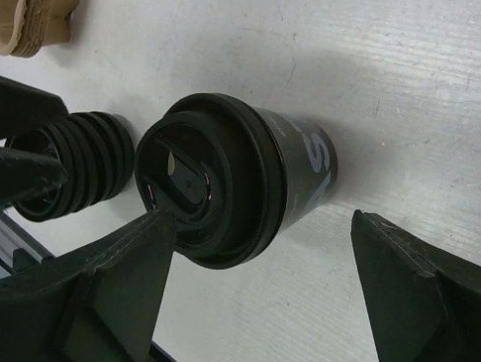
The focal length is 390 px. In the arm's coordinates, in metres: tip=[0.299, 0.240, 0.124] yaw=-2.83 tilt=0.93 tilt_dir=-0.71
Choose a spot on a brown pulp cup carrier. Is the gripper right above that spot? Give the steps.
Brown pulp cup carrier: pixel (23, 3)
Spot straight below the gripper: (368, 163)
Offset right in the image ≈ -0.319 m
Offset up in the image ≈ 0.133 m
Image right, in the arm's axes = (cos(yaw), sin(yaw)) = (cos(-2.83), sin(-2.83)) = (-0.952, -0.307)
Image up, in the arm's axes = (-sin(yaw), cos(yaw)) = (0.307, -0.952)
Move = offset right × image right + offset up × image up = -0.319 × (-0.952, -0.307) + 0.133 × (0.307, -0.952) = (0.345, -0.029) m
Target = tip + move = (0.299, 0.240) + (0.345, -0.029) = (0.644, 0.211) m
Distance to move = √(0.345² + (-0.029)²) = 0.346 m
Lined up (within 0.02 m)? 0.346 ≥ 0.02, so no
